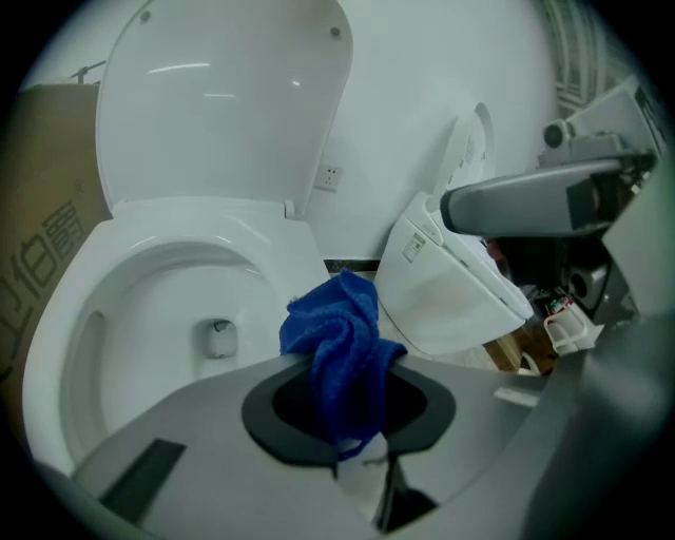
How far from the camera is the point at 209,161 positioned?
0.533ft

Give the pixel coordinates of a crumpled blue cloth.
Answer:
[340, 348]

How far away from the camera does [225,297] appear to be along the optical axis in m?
0.262

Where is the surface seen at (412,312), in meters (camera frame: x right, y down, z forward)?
(0.306, 0.180, 0.617)

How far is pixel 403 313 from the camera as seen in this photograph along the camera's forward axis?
66.0 cm

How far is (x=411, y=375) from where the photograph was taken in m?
0.063

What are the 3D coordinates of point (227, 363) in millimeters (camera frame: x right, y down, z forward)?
(-230, 193, 259)

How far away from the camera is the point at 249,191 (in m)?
0.215

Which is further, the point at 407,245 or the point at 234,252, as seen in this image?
the point at 407,245

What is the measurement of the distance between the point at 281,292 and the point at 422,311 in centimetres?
58.9

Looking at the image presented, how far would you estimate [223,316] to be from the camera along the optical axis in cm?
27.6

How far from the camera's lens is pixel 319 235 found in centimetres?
63.9

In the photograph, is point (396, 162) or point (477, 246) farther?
point (396, 162)

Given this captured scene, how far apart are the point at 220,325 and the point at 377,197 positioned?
26.68 inches

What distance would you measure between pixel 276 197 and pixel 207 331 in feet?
1.110

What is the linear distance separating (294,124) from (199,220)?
0.187 metres

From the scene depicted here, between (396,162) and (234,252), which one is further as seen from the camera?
(396,162)

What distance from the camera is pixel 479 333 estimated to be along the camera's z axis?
0.443 metres
